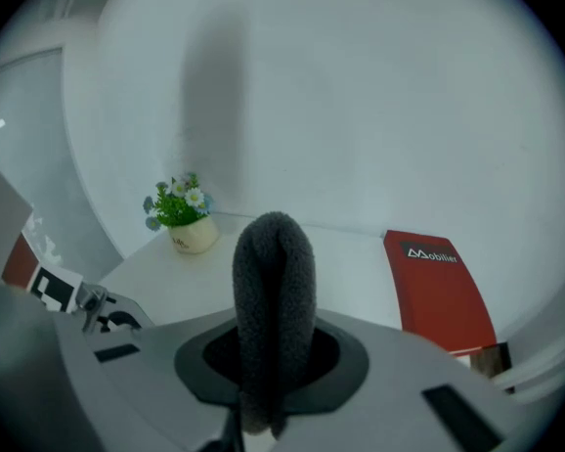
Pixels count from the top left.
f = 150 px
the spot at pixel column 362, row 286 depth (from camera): 22.6 cm.
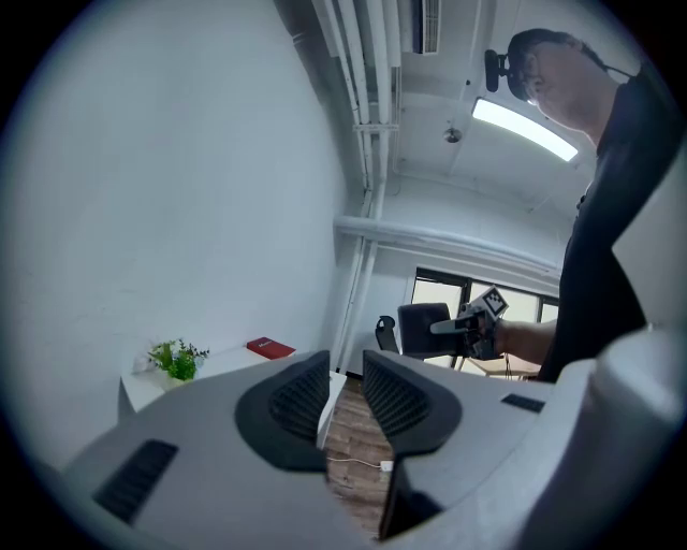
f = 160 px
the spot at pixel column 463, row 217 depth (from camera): 196.3 cm.
